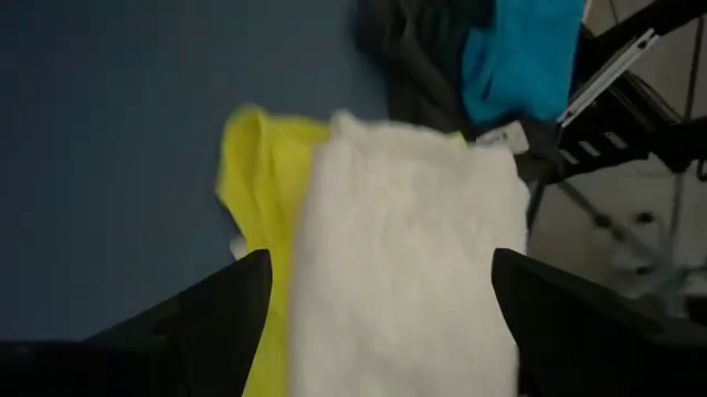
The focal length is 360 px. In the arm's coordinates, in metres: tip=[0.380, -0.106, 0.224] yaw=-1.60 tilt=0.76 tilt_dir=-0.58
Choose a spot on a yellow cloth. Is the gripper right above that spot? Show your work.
Yellow cloth: at (268, 143)
Where the gripper would land: (255, 289)
Gap right in the image ≈ 0.000 m
Gap up in the image ≈ 0.126 m
Image right, in the arm's axes = (cos(yaw), sin(yaw)) = (cos(-1.60), sin(-1.60)) = (-0.029, -1.000)
Image up, in the arm's axes = (-sin(yaw), cos(yaw)) = (1.000, -0.029)
Move = gap right * image right + gap up * image up = 0.000 * (-0.029, -1.000) + 0.126 * (1.000, -0.029) = (0.126, -0.004) m
New position = tip + move = (0.380, -0.106) + (0.126, -0.004) = (0.506, -0.110) m
Length of the move = sqrt(0.126^2 + (-0.004)^2) = 0.126 m
Lined up (within 0.02 m)? 0.126 >= 0.02, so no
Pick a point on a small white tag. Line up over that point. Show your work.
Small white tag: at (506, 136)
Where the gripper would land: (255, 289)
Gap right in the image ≈ 0.293 m
Gap up in the image ≈ 0.192 m
Image right, in the arm's axes = (cos(yaw), sin(yaw)) = (cos(-1.60), sin(-1.60)) = (-0.029, -1.000)
Image up, in the arm's axes = (-sin(yaw), cos(yaw)) = (1.000, -0.029)
Move = gap right * image right + gap up * image up = 0.293 * (-0.029, -1.000) + 0.192 * (1.000, -0.029) = (0.184, -0.299) m
New position = tip + move = (0.380, -0.106) + (0.184, -0.299) = (0.564, -0.405) m
Length of the move = sqrt(0.184^2 + (-0.299)^2) = 0.351 m
Lined up already (within 0.02 m)? 0.351 >= 0.02, so no
